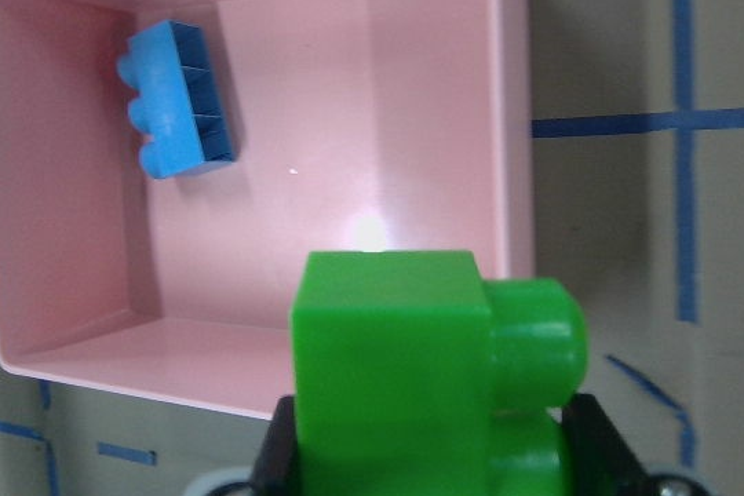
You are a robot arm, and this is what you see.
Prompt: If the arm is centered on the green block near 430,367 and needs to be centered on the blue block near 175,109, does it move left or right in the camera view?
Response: left

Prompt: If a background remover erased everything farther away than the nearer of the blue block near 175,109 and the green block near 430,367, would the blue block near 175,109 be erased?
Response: yes

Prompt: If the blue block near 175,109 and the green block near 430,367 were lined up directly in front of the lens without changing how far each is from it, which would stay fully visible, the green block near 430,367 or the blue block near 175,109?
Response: the green block

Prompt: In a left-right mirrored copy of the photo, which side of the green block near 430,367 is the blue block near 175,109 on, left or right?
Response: right

